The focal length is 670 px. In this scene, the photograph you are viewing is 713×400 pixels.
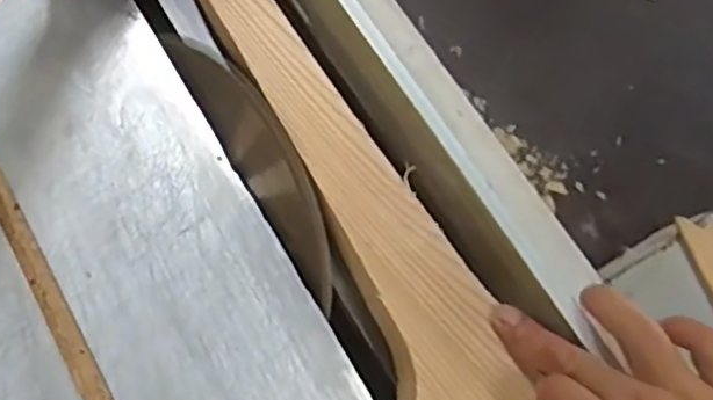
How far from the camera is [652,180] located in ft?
1.772

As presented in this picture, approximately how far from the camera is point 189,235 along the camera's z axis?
470 mm

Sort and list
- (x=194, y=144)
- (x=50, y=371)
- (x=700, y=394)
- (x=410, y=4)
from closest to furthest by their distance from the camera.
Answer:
(x=700, y=394), (x=50, y=371), (x=194, y=144), (x=410, y=4)

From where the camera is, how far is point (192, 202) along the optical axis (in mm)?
475

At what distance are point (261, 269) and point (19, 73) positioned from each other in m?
0.237

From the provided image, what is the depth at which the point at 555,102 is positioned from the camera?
1.798ft

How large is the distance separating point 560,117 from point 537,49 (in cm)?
6.0

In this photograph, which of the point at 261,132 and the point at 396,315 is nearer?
the point at 396,315

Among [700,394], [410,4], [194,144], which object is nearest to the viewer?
[700,394]

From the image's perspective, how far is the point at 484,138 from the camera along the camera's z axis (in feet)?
1.559

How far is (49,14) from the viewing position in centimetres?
48.0

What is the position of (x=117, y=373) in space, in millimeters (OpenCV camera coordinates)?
(-160, 117, 438)

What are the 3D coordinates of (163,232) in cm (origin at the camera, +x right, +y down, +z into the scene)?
(-13.9, 2.4, 46.7)

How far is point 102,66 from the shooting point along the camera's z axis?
48.2cm

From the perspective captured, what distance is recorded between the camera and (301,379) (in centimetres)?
46.0

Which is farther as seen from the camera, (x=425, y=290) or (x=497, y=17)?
(x=497, y=17)

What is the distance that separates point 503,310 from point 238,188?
0.190 meters

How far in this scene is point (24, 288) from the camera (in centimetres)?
43.7

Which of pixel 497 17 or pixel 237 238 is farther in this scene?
pixel 497 17

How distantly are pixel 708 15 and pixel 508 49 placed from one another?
158 mm

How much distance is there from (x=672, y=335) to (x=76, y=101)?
0.402 m

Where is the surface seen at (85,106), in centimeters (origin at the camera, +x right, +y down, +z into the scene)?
(-20.3, -7.0, 47.2)

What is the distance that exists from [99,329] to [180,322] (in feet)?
0.183
